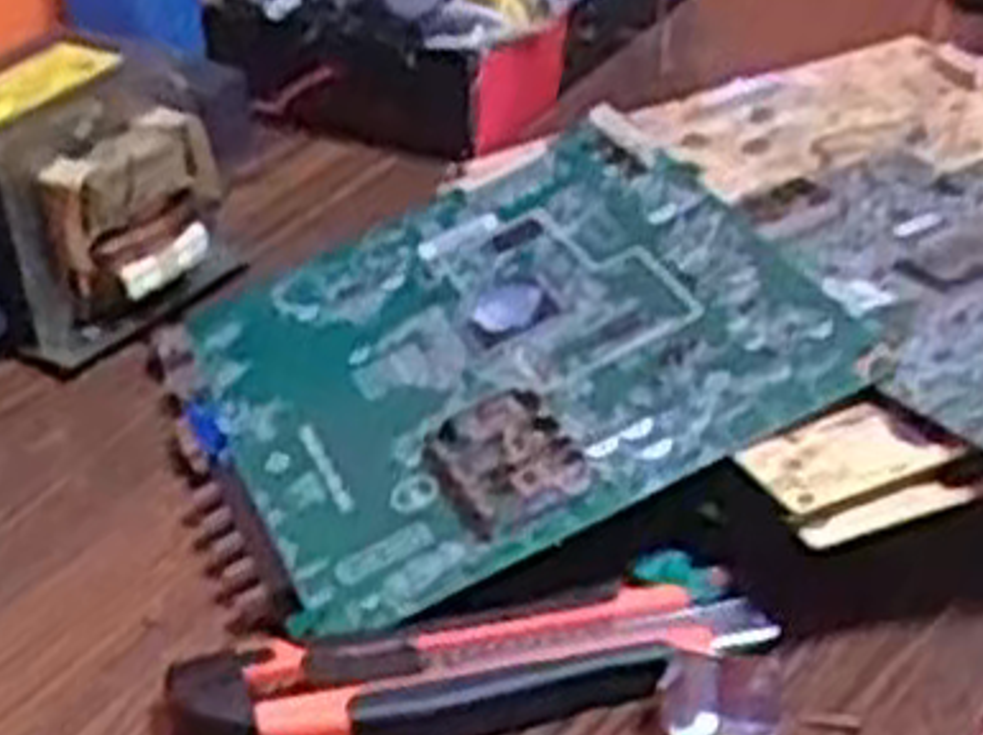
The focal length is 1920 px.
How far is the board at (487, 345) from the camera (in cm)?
63.3
